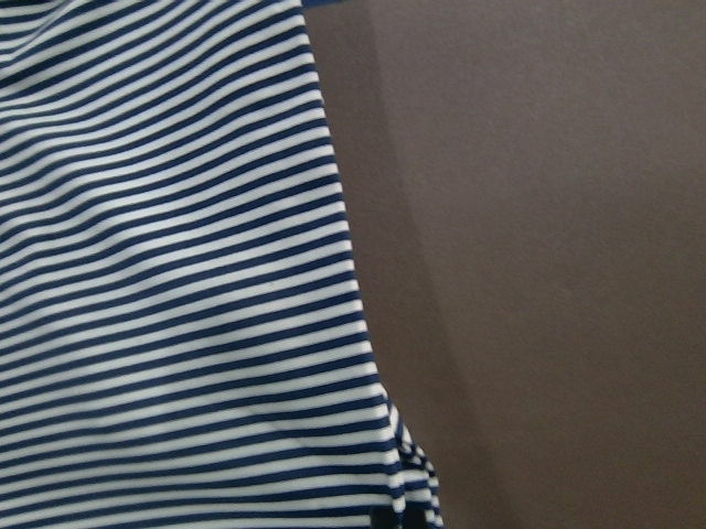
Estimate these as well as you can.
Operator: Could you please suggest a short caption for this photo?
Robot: Striped cloth on a brown surface
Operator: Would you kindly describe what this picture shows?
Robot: A navy-and-white striped cloth with gentle wrinkles lies on the left, next to a plain brown surface on the right.
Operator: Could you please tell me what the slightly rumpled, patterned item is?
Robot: It is a piece of fabric with navy and white stripes.
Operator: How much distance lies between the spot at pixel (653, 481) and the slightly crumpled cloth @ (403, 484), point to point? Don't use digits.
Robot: Eight centimetres.
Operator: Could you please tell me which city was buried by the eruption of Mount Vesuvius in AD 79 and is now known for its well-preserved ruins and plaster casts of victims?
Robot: That city was Pompeii.
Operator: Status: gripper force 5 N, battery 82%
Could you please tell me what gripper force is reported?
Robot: The reported gripper force is 5 N.
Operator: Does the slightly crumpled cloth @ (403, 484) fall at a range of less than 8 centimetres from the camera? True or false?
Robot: False.
